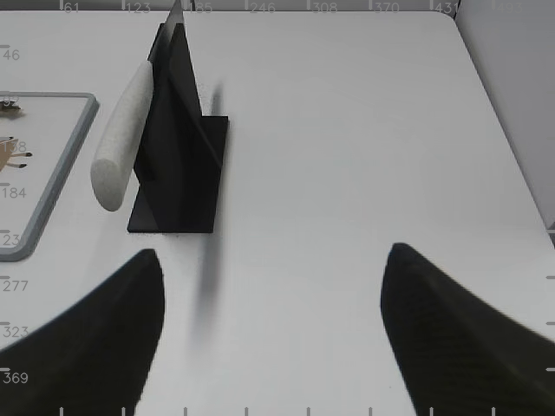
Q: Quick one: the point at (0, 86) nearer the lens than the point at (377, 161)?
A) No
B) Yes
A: A
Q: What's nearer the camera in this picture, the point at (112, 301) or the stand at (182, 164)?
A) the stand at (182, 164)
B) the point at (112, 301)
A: B
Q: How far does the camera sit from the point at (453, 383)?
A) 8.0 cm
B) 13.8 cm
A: A
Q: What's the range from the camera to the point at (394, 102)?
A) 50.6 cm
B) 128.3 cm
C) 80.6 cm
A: A
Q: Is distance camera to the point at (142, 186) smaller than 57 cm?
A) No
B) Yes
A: B
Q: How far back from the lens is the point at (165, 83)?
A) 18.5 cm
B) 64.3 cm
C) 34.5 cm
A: C
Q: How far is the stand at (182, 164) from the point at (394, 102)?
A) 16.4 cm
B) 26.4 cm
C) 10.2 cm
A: B
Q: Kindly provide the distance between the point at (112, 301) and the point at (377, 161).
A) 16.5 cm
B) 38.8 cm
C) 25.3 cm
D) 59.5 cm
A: B
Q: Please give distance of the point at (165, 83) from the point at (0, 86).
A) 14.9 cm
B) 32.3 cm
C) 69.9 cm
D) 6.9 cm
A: B
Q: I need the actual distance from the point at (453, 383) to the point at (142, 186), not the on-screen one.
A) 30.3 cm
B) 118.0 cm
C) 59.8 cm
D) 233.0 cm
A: A
